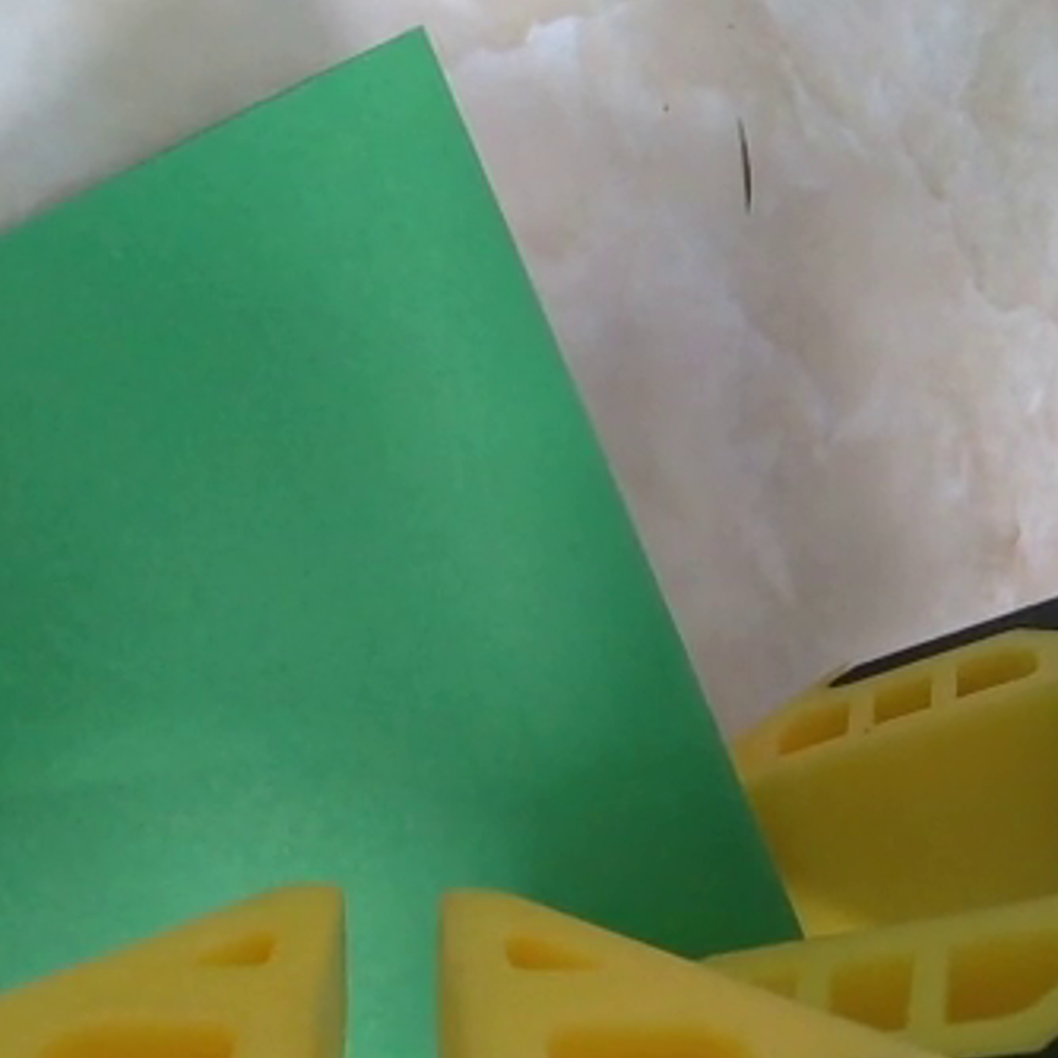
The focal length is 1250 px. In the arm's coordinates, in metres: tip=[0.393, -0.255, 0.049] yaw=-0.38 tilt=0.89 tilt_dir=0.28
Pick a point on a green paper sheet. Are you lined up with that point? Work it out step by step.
Green paper sheet: at (175, 562)
Where the gripper would land if lowered vertically: (203, 882)
Error right in the picture ≈ -0.004 m
Error up in the picture ≈ 0.029 m
Picture right, in the arm's axes = (cos(yaw), sin(yaw)) = (cos(-0.38), sin(-0.38)) = (0.929, -0.371)
Picture up, in the arm's axes = (-sin(yaw), cos(yaw)) = (0.371, 0.929)
Move = error right × picture right + error up × picture up = -0.004 × (0.929, -0.371) + 0.029 × (0.371, 0.929) = (0.007, 0.028) m
Target = tip + move = (0.393, -0.255) + (0.007, 0.028) = (0.400, -0.227) m
Distance to move = √(0.007² + 0.028²) = 0.029 m
Lined up (within 0.02 m)? 0.029 ≥ 0.02, so no
